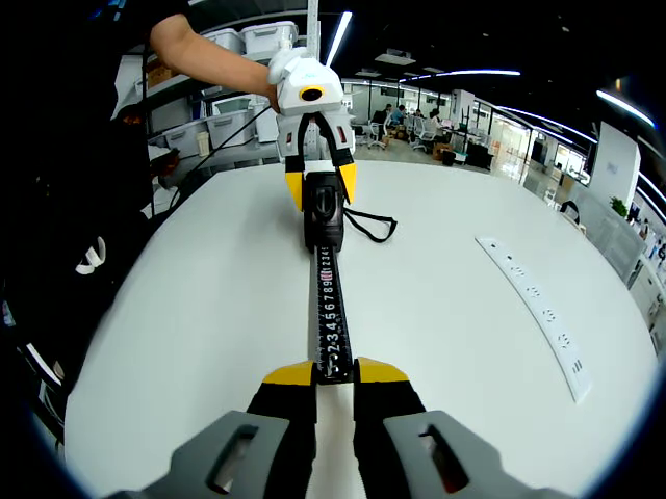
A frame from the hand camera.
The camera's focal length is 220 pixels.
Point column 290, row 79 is twenty centimetres above the tabletop.
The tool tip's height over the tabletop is four centimetres.
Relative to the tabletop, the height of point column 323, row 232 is four centimetres.
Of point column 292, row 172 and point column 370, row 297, point column 370, row 297 is lower.
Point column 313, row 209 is six centimetres above the tabletop.
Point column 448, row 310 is zero centimetres above the tabletop.
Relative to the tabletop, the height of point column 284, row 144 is twelve centimetres.
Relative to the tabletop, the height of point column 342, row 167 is nine centimetres.
